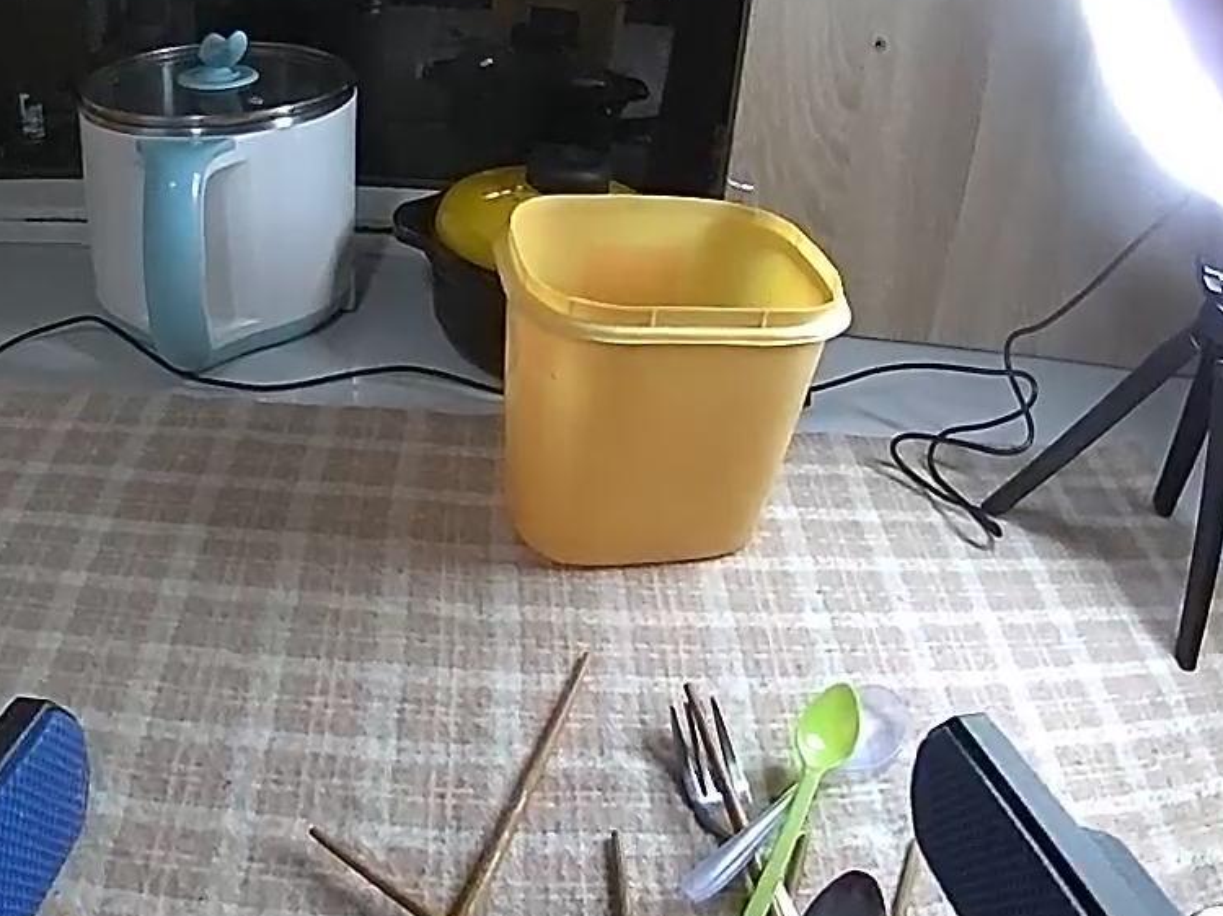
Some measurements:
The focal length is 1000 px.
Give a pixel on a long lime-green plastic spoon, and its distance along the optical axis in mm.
column 829, row 729, 363 mm

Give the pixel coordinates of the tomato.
not in view

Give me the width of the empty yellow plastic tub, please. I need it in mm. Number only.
131

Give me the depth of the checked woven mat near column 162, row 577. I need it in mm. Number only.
433

